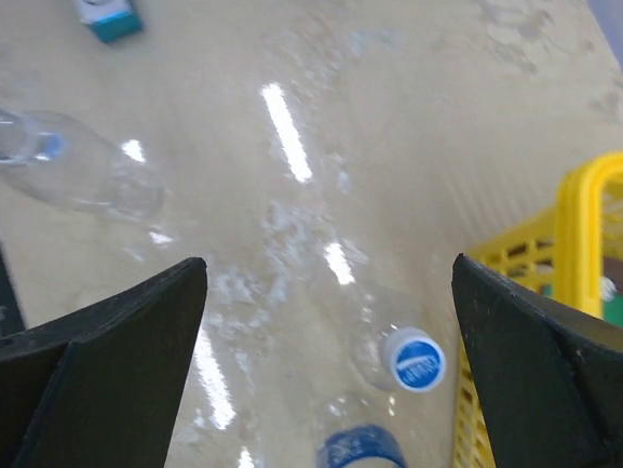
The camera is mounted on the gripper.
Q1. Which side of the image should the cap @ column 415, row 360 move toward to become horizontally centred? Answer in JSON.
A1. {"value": "left"}

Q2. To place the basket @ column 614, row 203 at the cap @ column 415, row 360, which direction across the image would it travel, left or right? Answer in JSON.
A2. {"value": "left"}

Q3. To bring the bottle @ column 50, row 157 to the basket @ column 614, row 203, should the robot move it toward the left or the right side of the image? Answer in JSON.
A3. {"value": "right"}

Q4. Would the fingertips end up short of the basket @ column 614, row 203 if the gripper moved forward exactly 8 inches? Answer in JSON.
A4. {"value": false}

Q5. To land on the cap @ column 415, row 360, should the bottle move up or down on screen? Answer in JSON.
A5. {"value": "down"}

